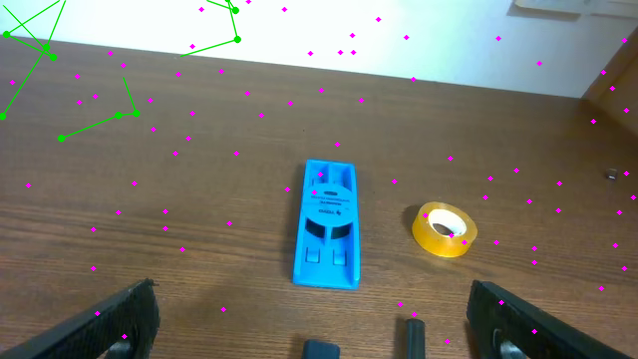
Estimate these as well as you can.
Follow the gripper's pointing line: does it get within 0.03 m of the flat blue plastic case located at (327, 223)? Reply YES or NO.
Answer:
NO
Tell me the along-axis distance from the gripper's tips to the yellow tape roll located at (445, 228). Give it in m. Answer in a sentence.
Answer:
Ignoring sideways offset, the yellow tape roll located at (445, 228) is ahead of the fingertips along the tool axis by 0.201 m.
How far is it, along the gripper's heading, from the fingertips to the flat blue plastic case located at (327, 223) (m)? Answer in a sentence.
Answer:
Along the gripper's pointing direction, the flat blue plastic case located at (327, 223) lies ahead of the fingertips by 0.164 m.
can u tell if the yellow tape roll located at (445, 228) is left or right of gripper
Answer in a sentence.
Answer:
Horizontally, the yellow tape roll located at (445, 228) is offset from the gripper to the right.
